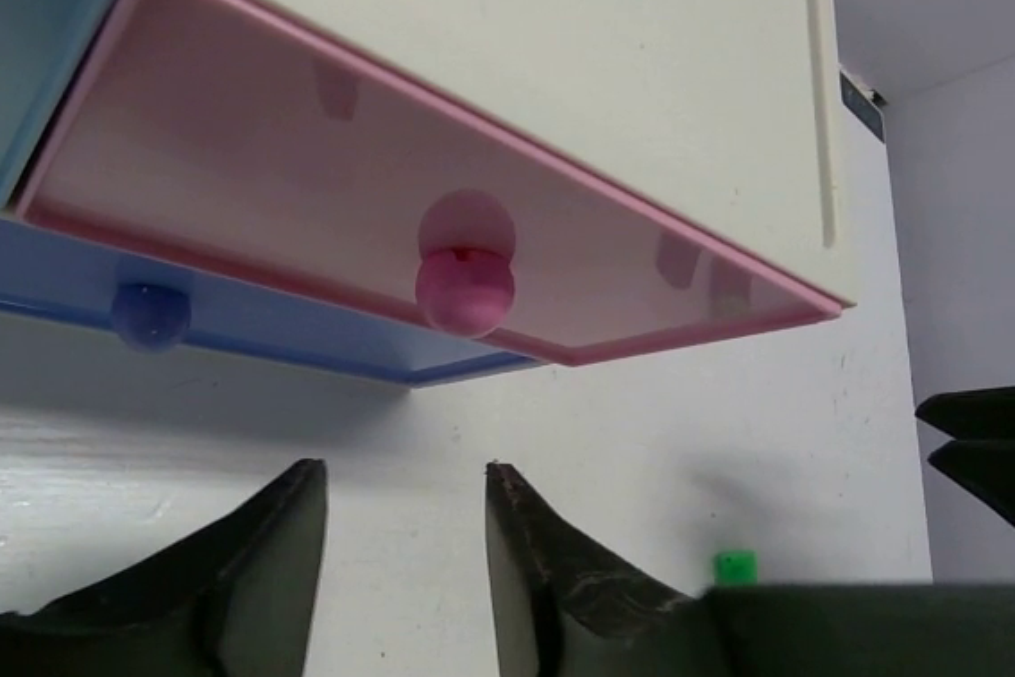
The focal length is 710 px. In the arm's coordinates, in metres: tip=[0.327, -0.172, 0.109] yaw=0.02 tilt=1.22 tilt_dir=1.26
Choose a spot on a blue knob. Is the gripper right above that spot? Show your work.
Blue knob: pixel (149, 312)
Going straight down, the gripper lands at: (209, 501)
Error right in the picture ~ -0.038 m
Error up in the picture ~ 0.042 m
Picture right, in the arm's axes = (cos(yaw), sin(yaw)) = (cos(0.02), sin(0.02)) = (1.000, 0.020)
Picture up, in the arm's axes = (-sin(yaw), cos(yaw)) = (-0.020, 1.000)
Move = error right * picture right + error up * picture up = -0.038 * (1.000, 0.020) + 0.042 * (-0.020, 1.000) = (-0.039, 0.041) m
New position = tip + move = (0.327, -0.172) + (-0.039, 0.041) = (0.288, -0.131) m
Distance to move = sqrt((-0.039)**2 + 0.041**2) = 0.057 m
Lined up (within 0.02 m)? 0.057 >= 0.02, so no
